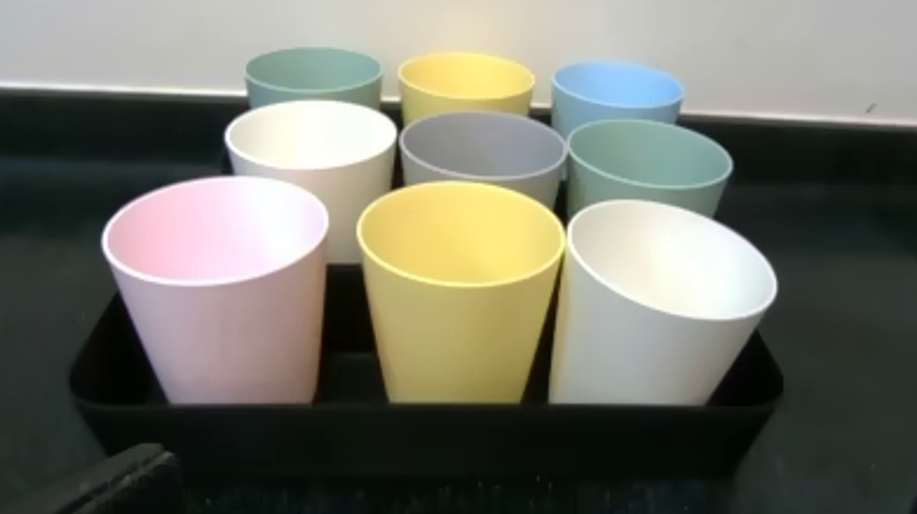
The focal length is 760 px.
required jaw opening for the pink cup (metres) = 0.07
camera depth of the tray (metres) = 0.27
